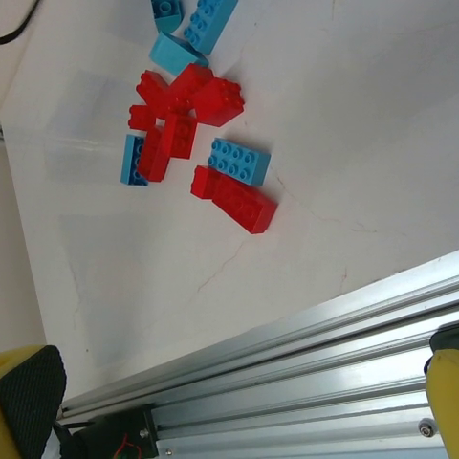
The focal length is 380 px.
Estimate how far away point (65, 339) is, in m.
0.717
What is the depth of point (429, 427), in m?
0.276
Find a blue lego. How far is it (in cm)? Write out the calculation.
Position in the image: (245, 164)
Edges: (233, 177), (243, 146)
Size in the image = √((243 - 233)² + (177 - 146)²) = 33 px
Physical size ≈ 3.1 cm
Depth = focal length × physical size / size in the image = 380 × 3.1 / 33 = 35.7 cm
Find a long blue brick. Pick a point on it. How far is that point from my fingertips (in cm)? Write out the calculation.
Where the fingertips would meet: at (243, 363), depth ≈ 9.4 cm
Long blue brick: at (130, 177), depth ≈ 48.6 cm
Forward = object depth - fingertip depth = 48.6 - 9.4 = 39.2 cm
Right of the fingertips ≈ -14.1 cm
Down from the fingertips ≈ -10.1 cm
Straight-line distance = √(forward² + right² + down²) = √(39.2² + (-14.1)² + (-10.1)²) = 42.9 cm
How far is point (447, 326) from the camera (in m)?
0.269
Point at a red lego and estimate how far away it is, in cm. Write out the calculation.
Position in the image: (217, 102)
Edges: (196, 115), (240, 87)
Size in the image = √((240 - 196)² + (115 - 87)²) = 52 px
Physical size ≈ 5.3 cm
Depth = focal length × physical size / size in the image = 380 × 5.3 / 52 = 38.7 cm
